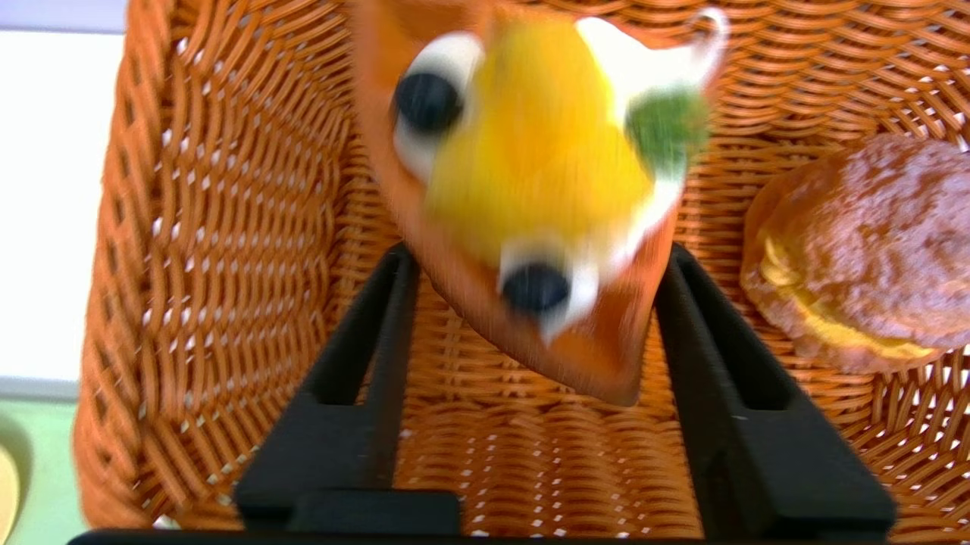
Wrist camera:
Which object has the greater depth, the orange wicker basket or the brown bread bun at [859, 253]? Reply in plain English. That's the orange wicker basket.
